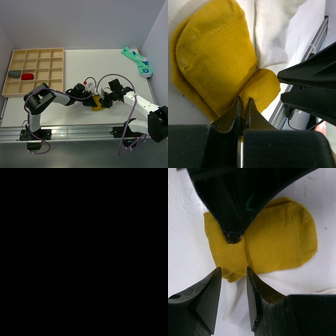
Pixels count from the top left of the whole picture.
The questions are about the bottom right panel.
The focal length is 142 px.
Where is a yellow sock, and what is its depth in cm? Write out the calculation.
Position in the image: (282, 240)
Edges: (210, 249), (315, 225)
Apparent span = sqrt((315 - 210)^2 + (249 - 225)^2) = 108 px
Actual span ≈ 12.9 cm
Depth = focal length * actual span / apparent span = 142 * 12.9 / 108 = 17.0 cm
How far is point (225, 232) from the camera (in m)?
0.150
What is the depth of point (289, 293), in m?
0.191
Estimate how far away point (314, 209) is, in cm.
17.2
